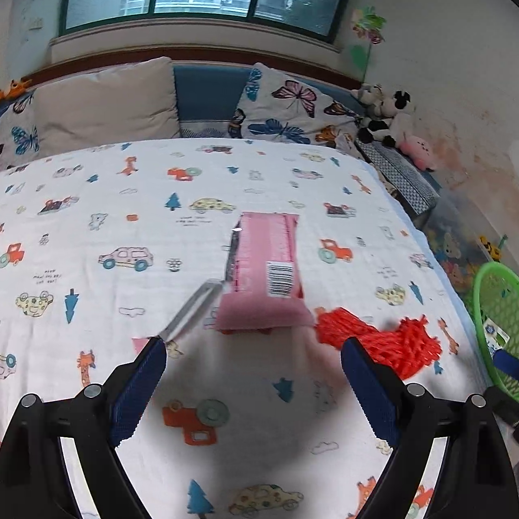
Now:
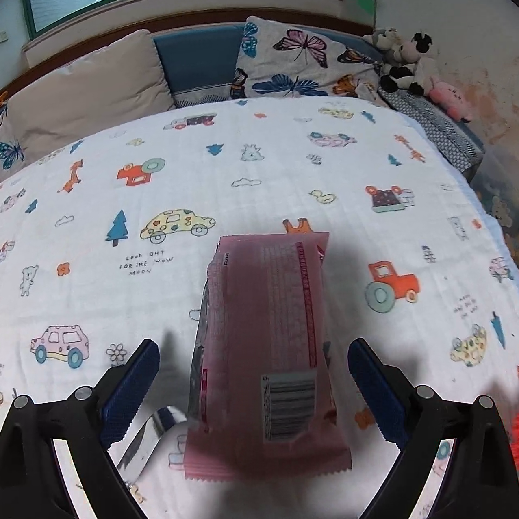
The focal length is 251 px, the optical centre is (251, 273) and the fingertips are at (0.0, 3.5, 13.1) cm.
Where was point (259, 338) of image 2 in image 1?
[266, 248]
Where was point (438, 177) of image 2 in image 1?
[378, 203]
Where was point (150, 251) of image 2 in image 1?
[196, 216]
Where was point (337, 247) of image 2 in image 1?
[303, 228]
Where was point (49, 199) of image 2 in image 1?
[110, 176]
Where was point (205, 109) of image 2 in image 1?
[223, 142]
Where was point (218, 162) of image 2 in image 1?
[235, 177]
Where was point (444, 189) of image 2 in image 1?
[381, 210]
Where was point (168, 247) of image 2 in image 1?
[208, 215]
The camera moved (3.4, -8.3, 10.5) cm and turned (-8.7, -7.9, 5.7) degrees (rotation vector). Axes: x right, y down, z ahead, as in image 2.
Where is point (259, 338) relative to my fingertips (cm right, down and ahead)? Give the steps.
Same point in image 1: (266, 248)
Lens distortion: small
Corrected for the turn = (266, 248) rotated by (8.7, 7.9, -5.7) degrees = (298, 205)
Shift in y = 205 - 338 = -133 px
Pixels from centre = 205 - 273 = -68 px
Depth = (focal length · move down - pixels from centre · move ahead) / shift = (251 · (-8.3) - (-68) · 10.5) / (-133) = (-2083.3 - (-714)) / (-133) = -1369.3 / (-133) = 10.3 cm
Right of the camera = (x - centre x) · depth / focal length = (259 - 251) · 10.3 / 251 = 0.3 cm
Down from the camera = (y - centre y) · depth / focal length = (338 - 273) · 10.3 / 251 = 2.7 cm
Offset = (right, down, depth) - fingertips = (0.3, 2.7, 10.3) - (0.0, 3.5, 13.1) = (0.3, -0.8, -2.8) cm
Would closing now pinch that exact spot? maybe
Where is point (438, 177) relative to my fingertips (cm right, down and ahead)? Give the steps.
Same point in image 1: (378, 203)
Lens distortion: too large to triangulate
Depth ≈ 20.6 cm
Right of the camera ≈ 20.8 cm
Down from the camera ≈ -10.6 cm
Offset = (right, down, depth) - fingertips = (20.8, -10.6, 20.6) - (0.0, 3.5, 13.1) = (20.8, -14.1, 7.5) cm
Would closing now pinch that exact spot? no
